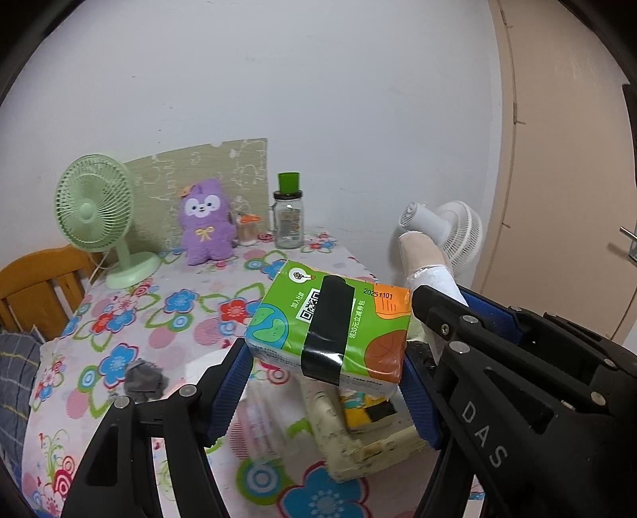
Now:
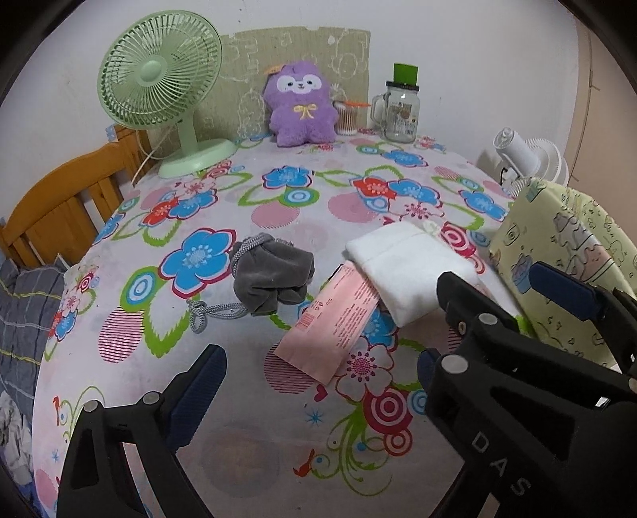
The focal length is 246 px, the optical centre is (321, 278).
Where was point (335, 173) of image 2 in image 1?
[212, 297]
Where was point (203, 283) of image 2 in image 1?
[118, 381]
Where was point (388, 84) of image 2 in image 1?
[275, 196]
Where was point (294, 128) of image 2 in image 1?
[196, 250]
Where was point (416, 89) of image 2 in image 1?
[299, 195]
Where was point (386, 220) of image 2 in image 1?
[226, 343]
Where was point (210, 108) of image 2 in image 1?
[143, 224]
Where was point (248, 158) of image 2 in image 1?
[163, 278]
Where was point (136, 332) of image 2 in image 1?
[85, 404]
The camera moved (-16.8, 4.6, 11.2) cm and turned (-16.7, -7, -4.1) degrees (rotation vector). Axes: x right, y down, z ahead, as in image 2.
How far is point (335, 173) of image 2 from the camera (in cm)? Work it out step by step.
Same point in image 1: (212, 297)
Lens distortion: too large to triangulate
Depth by eye ≈ 33.1 cm
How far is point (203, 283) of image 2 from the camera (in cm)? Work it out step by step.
Same point in image 1: (118, 381)
Lens distortion: too large to triangulate
Depth by eye ≈ 19.2 cm
